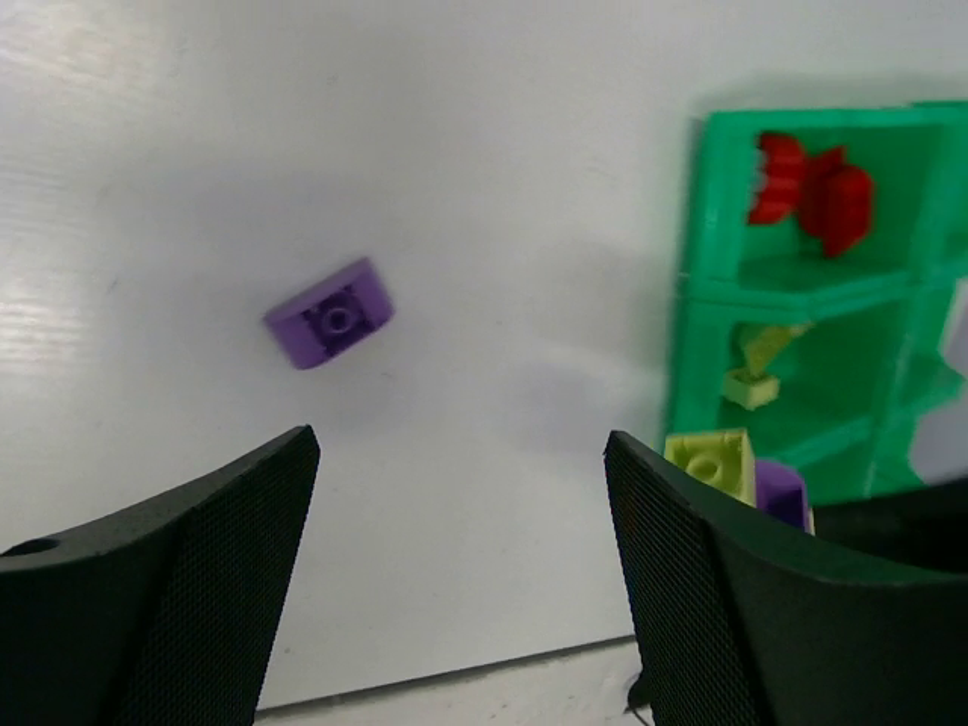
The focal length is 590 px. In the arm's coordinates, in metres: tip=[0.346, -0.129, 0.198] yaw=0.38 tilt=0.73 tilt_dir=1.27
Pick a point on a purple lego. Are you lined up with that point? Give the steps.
Purple lego: pixel (324, 321)
Spot straight below the gripper: (302, 299)
Error right in the picture ≈ 0.009 m
Error up in the picture ≈ -0.011 m
Picture right, in the arm's axes = (cos(yaw), sin(yaw)) = (cos(0.38), sin(0.38)) = (0.929, 0.371)
Picture up, in the arm's axes = (-sin(yaw), cos(yaw)) = (-0.371, 0.929)
Move = error right * picture right + error up * picture up = 0.009 * (0.929, 0.371) + (-0.011) * (-0.371, 0.929) = (0.012, -0.007) m
Goal = tip + move = (0.346, -0.129) + (0.012, -0.007) = (0.358, -0.136) m
Distance to move = sqrt(0.012^2 + (-0.007)^2) = 0.014 m
Lined up (within 0.02 m)? 0.014 < 0.02, so yes
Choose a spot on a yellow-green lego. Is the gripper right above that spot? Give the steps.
Yellow-green lego: pixel (714, 462)
Spot straight below the gripper: (302, 299)
Error right in the picture ≈ 0.120 m
Error up in the picture ≈ -0.045 m
Picture right, in the arm's axes = (cos(yaw), sin(yaw)) = (cos(0.38), sin(0.38)) = (0.929, 0.371)
Picture up, in the arm's axes = (-sin(yaw), cos(yaw)) = (-0.371, 0.929)
Move = error right * picture right + error up * picture up = 0.120 * (0.929, 0.371) + (-0.045) * (-0.371, 0.929) = (0.128, 0.003) m
Goal = tip + move = (0.346, -0.129) + (0.128, 0.003) = (0.474, -0.126) m
Distance to move = sqrt(0.128^2 + 0.003^2) = 0.128 m
Lined up (within 0.02 m)? 0.128 >= 0.02, so no
